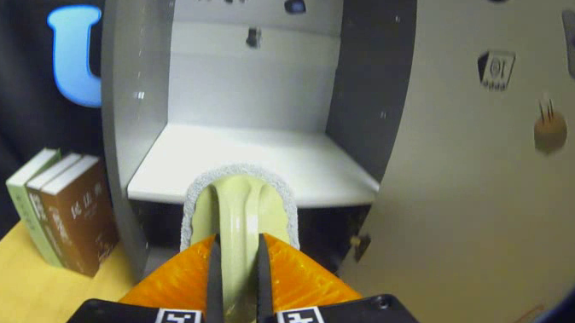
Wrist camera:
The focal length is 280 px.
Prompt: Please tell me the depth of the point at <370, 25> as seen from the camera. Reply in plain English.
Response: Measured from the camera, the point at <370, 25> is 41.3 centimetres away.

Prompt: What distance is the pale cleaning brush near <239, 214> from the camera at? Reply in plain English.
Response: The pale cleaning brush near <239, 214> is at a depth of 14.9 centimetres.

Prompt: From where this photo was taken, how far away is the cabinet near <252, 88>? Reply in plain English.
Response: Looking through the camera, the cabinet near <252, 88> is about 54.5 centimetres away.

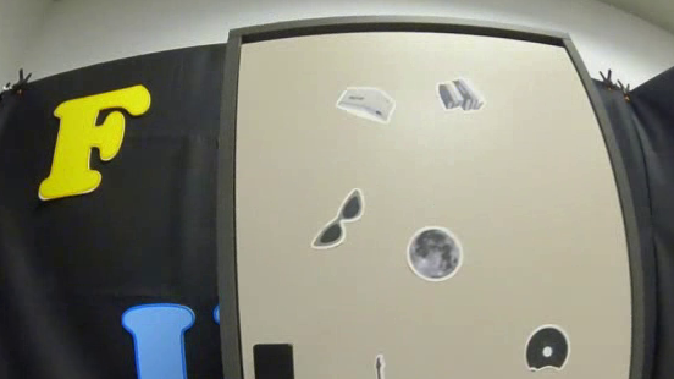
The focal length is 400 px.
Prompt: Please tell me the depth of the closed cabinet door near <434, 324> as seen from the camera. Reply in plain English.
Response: Measured from the camera, the closed cabinet door near <434, 324> is 30.0 centimetres away.

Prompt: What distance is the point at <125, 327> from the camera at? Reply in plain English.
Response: The point at <125, 327> is at a depth of 70.7 centimetres.

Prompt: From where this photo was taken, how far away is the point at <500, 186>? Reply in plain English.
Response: Looking through the camera, the point at <500, 186> is about 34.1 centimetres away.

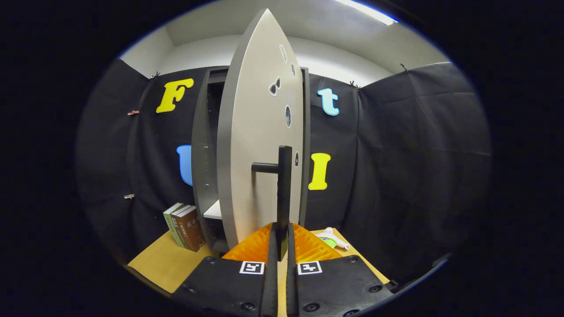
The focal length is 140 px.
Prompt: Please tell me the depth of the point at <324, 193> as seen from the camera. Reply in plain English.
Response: Measured from the camera, the point at <324, 193> is 109.8 centimetres away.

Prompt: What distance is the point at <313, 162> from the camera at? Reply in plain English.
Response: The point at <313, 162> is at a depth of 104.4 centimetres.

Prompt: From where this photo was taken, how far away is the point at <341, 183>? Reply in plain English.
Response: Looking through the camera, the point at <341, 183> is about 112.5 centimetres away.

